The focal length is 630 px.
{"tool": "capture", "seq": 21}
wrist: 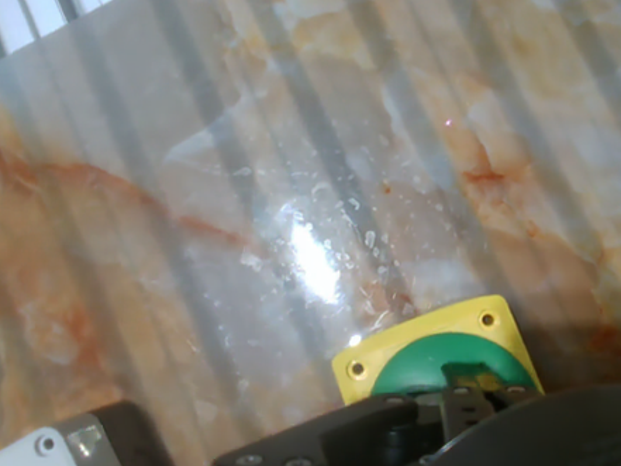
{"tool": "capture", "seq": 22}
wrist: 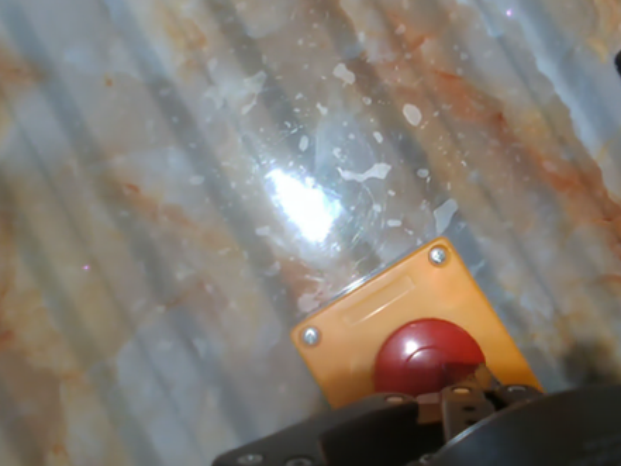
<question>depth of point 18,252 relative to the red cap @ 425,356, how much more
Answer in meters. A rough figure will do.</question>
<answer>0.11</answer>
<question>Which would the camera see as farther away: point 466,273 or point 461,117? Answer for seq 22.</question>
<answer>point 461,117</answer>
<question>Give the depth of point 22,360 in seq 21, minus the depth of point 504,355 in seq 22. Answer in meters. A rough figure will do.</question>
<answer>0.09</answer>
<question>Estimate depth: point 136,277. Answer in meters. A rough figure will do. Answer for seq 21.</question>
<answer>0.32</answer>
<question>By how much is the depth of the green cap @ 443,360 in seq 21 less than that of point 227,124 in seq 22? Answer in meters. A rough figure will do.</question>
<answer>0.12</answer>
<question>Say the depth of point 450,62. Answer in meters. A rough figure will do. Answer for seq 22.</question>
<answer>0.31</answer>
